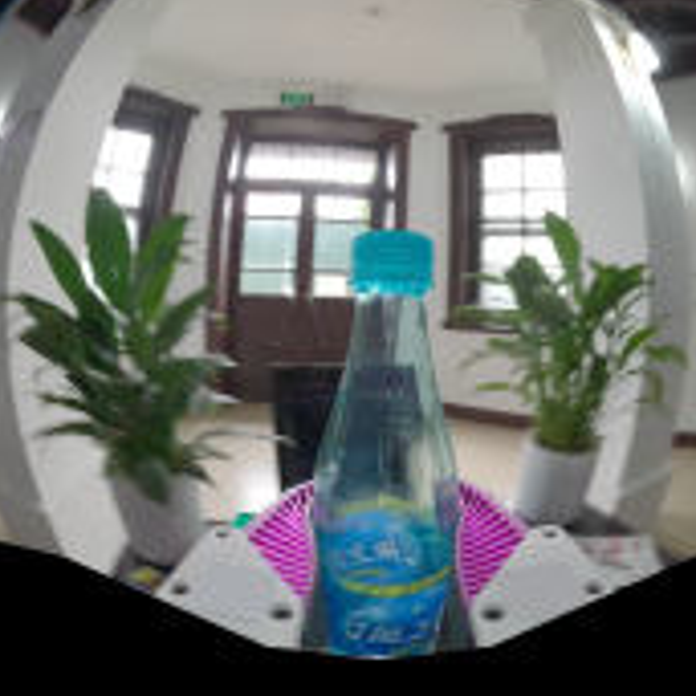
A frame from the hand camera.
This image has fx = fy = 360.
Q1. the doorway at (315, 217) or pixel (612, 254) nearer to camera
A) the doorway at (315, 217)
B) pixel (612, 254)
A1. B

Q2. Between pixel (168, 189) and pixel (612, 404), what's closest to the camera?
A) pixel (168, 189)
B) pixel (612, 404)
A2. B

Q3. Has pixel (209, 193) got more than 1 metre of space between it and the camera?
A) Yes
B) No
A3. A

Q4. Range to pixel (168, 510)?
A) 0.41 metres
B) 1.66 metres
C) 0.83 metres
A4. A

